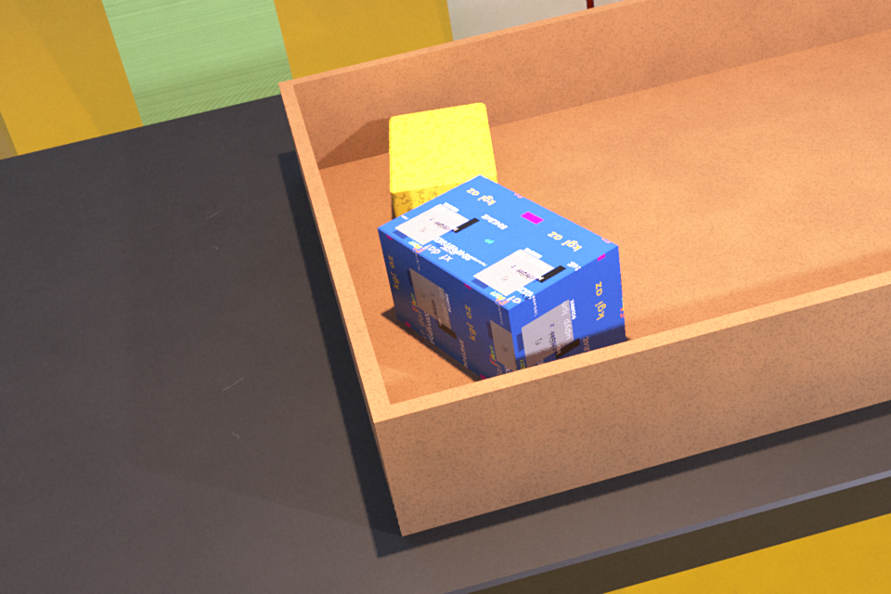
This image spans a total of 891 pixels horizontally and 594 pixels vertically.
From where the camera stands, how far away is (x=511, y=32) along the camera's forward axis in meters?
0.89

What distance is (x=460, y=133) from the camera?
0.84 m

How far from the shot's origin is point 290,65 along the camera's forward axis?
2934mm

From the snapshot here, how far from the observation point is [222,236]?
85.8 centimetres

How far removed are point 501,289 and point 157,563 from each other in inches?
8.82

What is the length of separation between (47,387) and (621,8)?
48.9cm

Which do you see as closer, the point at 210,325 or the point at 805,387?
the point at 805,387

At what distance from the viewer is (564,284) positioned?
634 mm

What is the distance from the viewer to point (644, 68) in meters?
0.93

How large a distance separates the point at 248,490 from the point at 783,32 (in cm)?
56.7

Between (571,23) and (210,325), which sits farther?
(571,23)

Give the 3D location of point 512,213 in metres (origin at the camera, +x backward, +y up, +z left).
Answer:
(-0.690, 0.048, -0.039)

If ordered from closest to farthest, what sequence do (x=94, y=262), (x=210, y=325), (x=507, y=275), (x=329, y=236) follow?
(x=507, y=275) < (x=329, y=236) < (x=210, y=325) < (x=94, y=262)

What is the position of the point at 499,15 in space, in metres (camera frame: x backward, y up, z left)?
(-1.986, 0.466, -0.090)

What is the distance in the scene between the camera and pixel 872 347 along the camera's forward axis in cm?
59.6

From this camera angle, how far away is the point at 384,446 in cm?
56.0

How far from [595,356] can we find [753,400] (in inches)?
3.60
